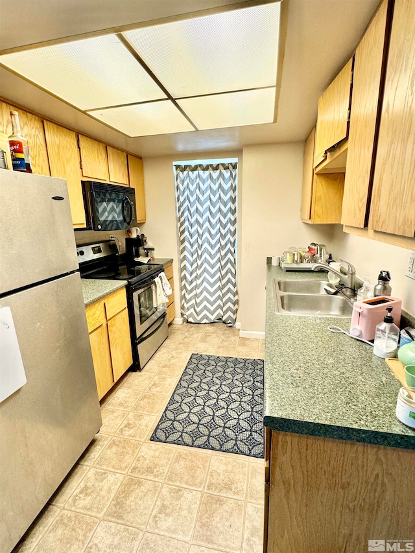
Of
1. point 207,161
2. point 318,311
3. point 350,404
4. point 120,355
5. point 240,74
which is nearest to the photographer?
point 350,404

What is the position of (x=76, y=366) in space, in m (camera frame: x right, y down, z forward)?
(-0.77, 0.53, 1.48)

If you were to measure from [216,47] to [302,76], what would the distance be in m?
0.54

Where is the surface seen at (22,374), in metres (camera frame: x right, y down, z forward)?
(-0.82, 0.44, 1.12)

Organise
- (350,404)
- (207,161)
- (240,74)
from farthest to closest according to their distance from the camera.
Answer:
(207,161), (240,74), (350,404)

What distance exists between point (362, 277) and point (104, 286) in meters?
1.95

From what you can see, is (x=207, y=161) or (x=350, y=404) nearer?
(x=350, y=404)

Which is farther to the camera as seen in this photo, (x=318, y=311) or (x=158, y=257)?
(x=158, y=257)

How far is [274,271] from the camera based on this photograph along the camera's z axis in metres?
2.46

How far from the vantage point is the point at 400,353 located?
2.88 feet

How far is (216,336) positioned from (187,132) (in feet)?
7.43

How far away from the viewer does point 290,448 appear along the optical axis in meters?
0.74

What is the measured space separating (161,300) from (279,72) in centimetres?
220

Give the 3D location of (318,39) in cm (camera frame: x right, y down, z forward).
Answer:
(46, -99, 105)

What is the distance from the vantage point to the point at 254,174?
280cm

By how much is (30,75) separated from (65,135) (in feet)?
2.46

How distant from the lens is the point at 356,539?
2.49ft

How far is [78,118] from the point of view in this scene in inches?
73.1

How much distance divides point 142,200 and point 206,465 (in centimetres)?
288

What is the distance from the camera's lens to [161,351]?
2.88 metres

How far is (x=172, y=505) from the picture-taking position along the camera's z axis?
1330 millimetres

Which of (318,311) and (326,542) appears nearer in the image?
(326,542)

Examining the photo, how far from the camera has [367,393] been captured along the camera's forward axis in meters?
0.80
